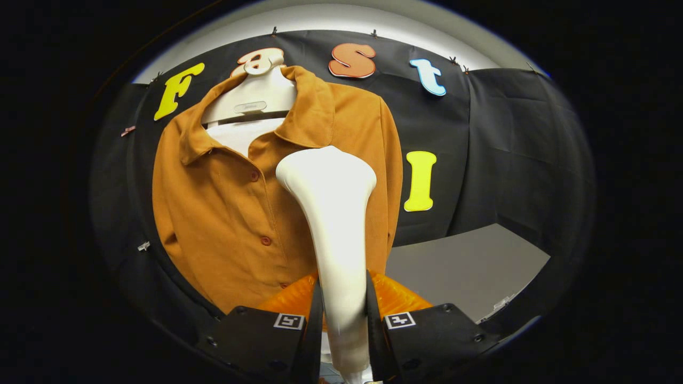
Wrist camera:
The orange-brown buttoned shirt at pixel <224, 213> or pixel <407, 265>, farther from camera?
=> Pixel <407, 265>
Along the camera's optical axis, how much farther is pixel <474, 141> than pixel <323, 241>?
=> 62.9 centimeters
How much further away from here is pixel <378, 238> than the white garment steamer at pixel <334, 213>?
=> 11.6 centimeters
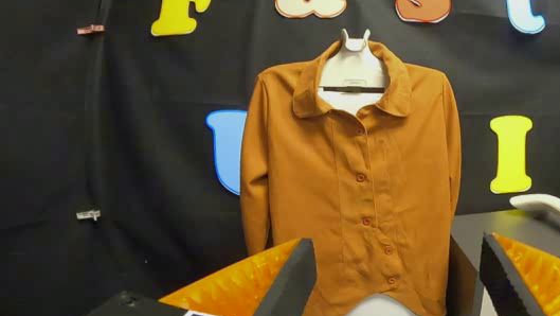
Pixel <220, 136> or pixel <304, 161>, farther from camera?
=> Pixel <220, 136>
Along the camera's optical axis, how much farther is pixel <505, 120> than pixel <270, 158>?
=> 34.4 centimeters
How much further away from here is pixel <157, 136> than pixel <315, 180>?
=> 42.6 centimeters
